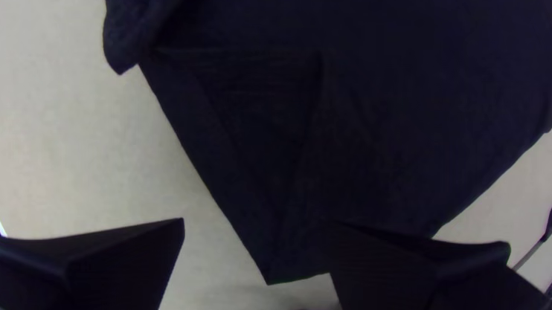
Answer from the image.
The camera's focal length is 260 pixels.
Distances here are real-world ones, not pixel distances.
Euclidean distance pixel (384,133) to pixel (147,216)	0.15 m
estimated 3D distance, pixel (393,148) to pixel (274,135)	0.07 m
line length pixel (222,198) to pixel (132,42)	0.09 m
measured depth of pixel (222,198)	0.14 m
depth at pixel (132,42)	0.09 m
